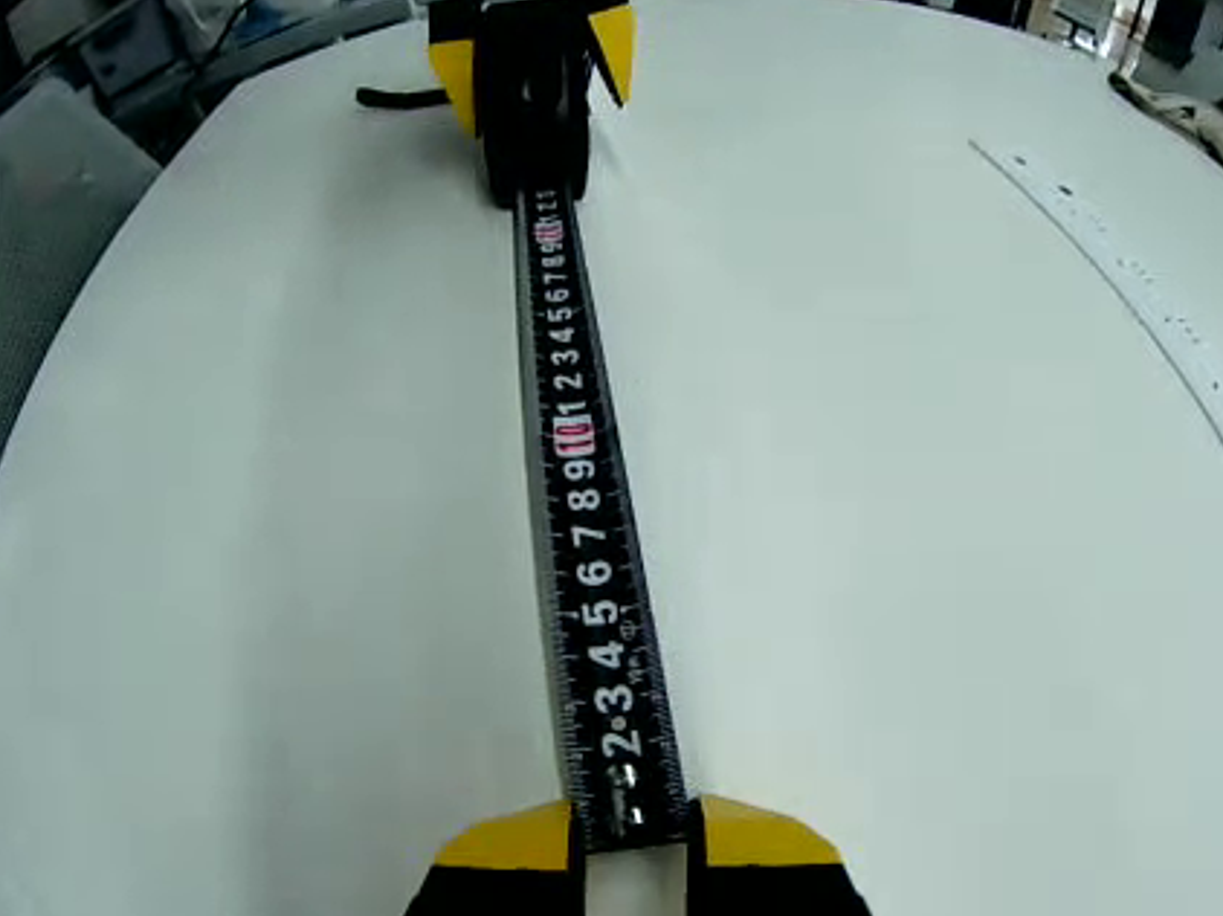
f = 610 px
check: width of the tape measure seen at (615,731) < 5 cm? yes
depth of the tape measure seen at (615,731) 12.1 cm
